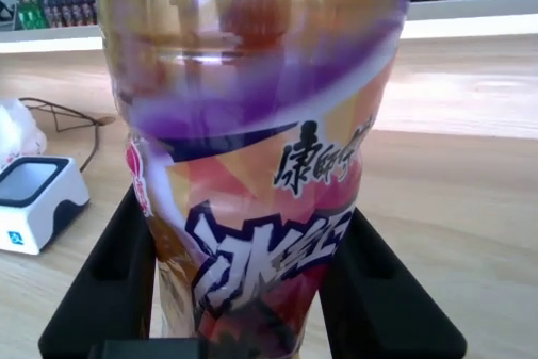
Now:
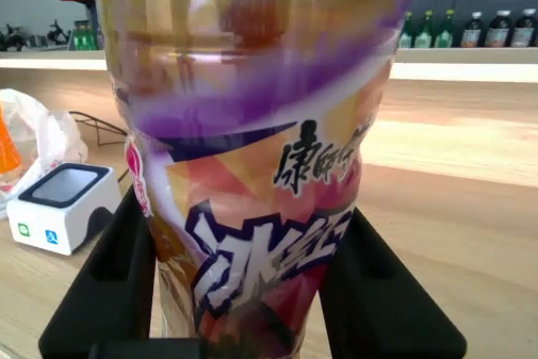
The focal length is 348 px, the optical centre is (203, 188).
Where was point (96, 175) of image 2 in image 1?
[56, 167]
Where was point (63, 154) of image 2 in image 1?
[19, 147]
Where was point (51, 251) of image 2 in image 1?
[18, 252]
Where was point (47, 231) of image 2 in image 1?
[10, 233]
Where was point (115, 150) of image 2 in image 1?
[76, 136]
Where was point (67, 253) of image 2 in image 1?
[35, 252]
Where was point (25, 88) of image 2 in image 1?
out of view
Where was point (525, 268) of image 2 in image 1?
[483, 219]
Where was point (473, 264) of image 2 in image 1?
[437, 220]
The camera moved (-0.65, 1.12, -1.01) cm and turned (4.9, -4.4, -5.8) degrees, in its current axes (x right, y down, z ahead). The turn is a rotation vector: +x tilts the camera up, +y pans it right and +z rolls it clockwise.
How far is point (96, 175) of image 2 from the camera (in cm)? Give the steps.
Same point in image 1: (56, 167)
Lens distortion: small
Corrected for the turn = (56, 167) rotated by (-4.9, 4.4, 5.8) degrees = (88, 184)
Disparity in y = 184 - 175 = 9 px, too small to triangulate
Depth: about 44.5 cm
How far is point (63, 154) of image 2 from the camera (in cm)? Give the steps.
Same point in image 1: (19, 147)
Lens distortion: small
Corrected for the turn = (19, 147) rotated by (-4.9, 4.4, 5.8) degrees = (57, 162)
Disparity in y = 162 - 154 = 8 px, too small to triangulate
Depth: about 56.7 cm
